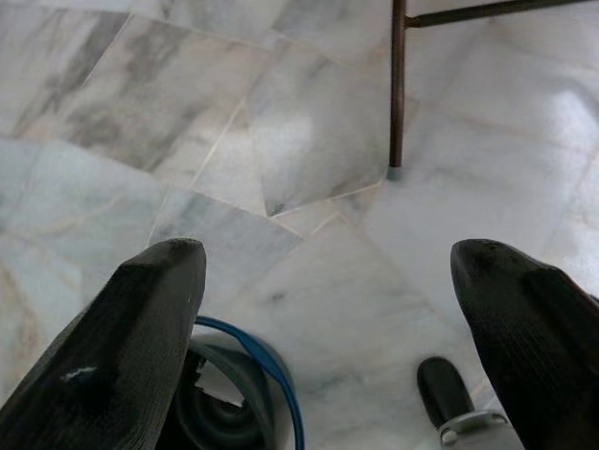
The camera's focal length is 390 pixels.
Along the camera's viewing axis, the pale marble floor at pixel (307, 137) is seventy-four centimetres out.
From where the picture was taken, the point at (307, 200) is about seventy-two centimetres away.
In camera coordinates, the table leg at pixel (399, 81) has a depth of sixty centimetres.
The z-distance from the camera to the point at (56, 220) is eighty-three centimetres.
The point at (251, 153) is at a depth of seventy-six centimetres.
